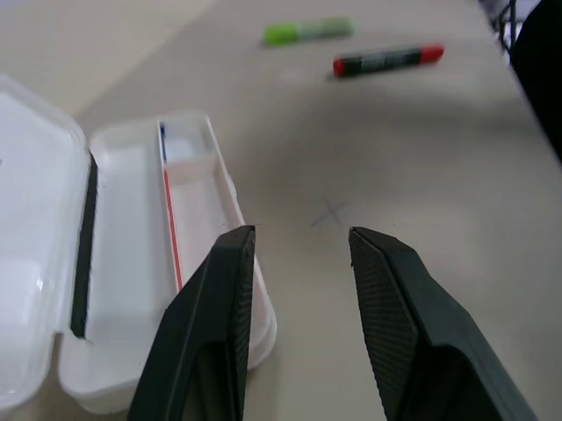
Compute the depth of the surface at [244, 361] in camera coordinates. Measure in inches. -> Depth: 2.8 inches.
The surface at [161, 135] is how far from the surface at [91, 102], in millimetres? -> approx 121 millimetres
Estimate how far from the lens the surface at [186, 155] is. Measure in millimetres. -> About 265 millimetres.
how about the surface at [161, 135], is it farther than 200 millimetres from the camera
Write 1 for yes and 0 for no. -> 1
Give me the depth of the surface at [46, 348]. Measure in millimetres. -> The camera is 151 millimetres from the surface at [46, 348].
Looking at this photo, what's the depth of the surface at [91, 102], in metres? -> Somewhere near 0.342 metres.
